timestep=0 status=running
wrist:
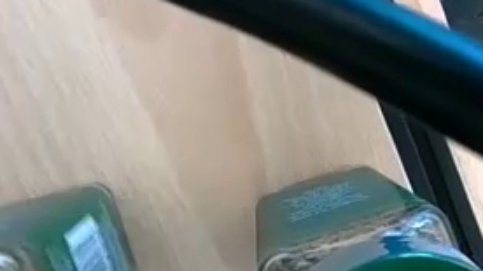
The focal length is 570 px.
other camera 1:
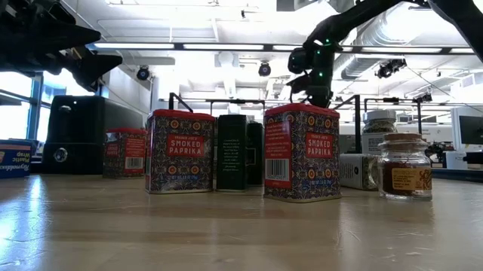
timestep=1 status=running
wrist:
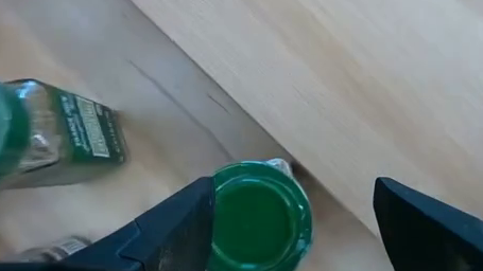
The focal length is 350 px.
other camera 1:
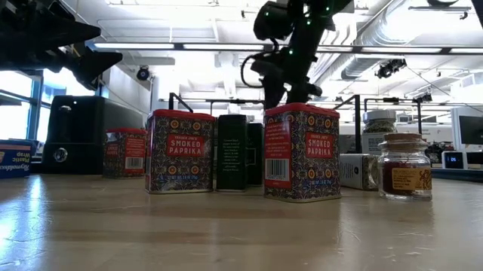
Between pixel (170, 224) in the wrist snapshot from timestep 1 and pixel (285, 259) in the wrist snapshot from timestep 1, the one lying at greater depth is pixel (285, 259) in the wrist snapshot from timestep 1.
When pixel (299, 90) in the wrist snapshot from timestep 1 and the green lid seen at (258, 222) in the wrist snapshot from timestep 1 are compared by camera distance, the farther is pixel (299, 90) in the wrist snapshot from timestep 1.
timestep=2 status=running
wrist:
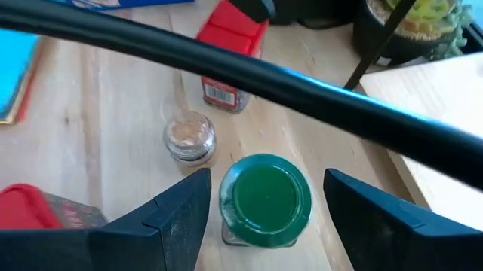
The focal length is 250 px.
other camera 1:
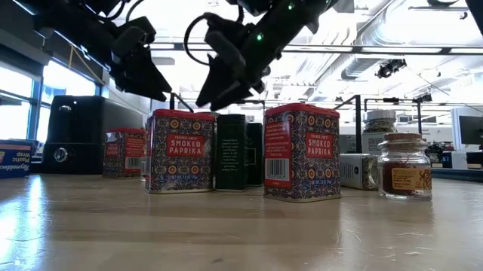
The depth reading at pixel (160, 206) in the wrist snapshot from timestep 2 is 0.07 m.
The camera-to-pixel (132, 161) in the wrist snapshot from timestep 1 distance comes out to 0.24 m.
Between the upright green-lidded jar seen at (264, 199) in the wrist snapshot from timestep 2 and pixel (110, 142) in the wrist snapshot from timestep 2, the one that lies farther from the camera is pixel (110, 142) in the wrist snapshot from timestep 2.
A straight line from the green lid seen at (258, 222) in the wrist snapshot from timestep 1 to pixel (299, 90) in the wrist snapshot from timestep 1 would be 0.08 m long.
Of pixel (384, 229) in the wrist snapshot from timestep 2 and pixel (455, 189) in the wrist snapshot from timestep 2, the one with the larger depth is pixel (455, 189) in the wrist snapshot from timestep 2.
